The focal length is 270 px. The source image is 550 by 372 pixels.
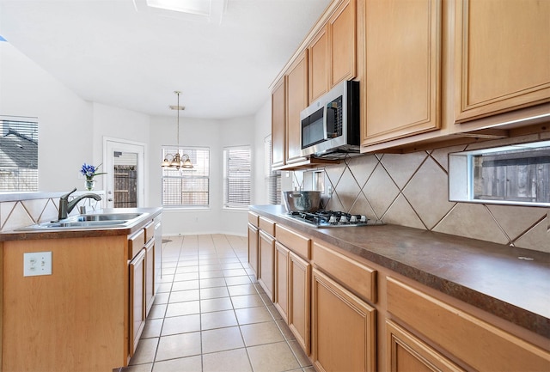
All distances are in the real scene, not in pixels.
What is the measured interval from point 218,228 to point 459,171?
5.68m

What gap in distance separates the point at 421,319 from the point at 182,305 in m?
2.40

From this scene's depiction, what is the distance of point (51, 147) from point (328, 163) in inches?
183

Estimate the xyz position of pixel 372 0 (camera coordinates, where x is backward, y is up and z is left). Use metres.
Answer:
(-1.51, 1.04, -0.55)

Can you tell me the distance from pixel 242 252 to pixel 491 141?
404 cm

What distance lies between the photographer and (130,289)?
1.70 metres

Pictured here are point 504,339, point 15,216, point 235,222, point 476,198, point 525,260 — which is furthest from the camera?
point 235,222

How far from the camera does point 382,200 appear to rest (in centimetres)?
190

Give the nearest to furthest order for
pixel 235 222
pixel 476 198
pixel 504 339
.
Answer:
pixel 504 339, pixel 476 198, pixel 235 222

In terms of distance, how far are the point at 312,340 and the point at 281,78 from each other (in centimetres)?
254

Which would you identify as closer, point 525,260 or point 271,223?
point 525,260

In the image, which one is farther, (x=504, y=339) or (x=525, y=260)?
(x=525, y=260)

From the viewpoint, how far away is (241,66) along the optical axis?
11.8 ft

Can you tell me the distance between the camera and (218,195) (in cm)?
646

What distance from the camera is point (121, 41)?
2986 mm

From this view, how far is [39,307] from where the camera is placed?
5.03ft

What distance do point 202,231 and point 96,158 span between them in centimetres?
263

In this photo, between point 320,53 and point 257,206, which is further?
point 257,206

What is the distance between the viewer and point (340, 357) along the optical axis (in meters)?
1.33

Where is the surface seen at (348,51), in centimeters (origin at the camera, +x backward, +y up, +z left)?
(-175, 87, -48)

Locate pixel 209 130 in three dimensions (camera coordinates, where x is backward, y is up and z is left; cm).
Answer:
(-640, 132, 156)

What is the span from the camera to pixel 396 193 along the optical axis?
5.84 ft

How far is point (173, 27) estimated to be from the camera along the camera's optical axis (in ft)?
8.88
